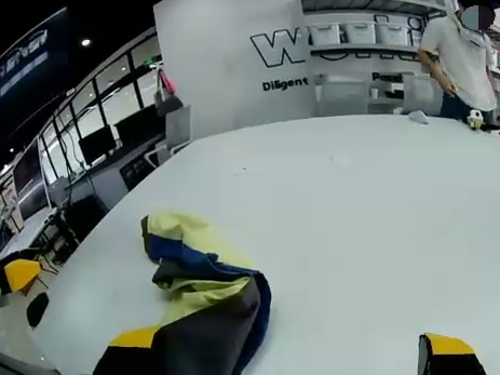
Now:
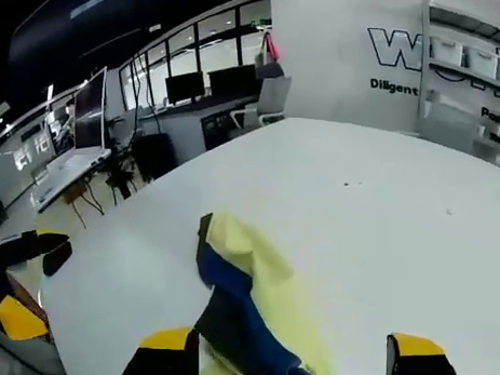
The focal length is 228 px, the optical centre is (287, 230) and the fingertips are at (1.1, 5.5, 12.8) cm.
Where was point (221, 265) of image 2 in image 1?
[162, 242]
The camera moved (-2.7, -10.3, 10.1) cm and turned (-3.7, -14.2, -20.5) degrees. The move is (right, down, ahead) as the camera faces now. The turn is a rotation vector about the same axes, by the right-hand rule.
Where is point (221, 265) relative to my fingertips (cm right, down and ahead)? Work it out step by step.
Match in image 1: (162, 242)
Lens distortion: too large to triangulate
Depth ≈ 26.9 cm
Right of the camera ≈ -8.1 cm
Down from the camera ≈ 4.2 cm
From the fingertips = (right, down, depth) - fingertips = (-8.1, 4.2, 26.9) - (1.1, 5.5, 12.8) = (-9.2, -1.3, 14.1) cm
Would closing now pinch that exact spot? no
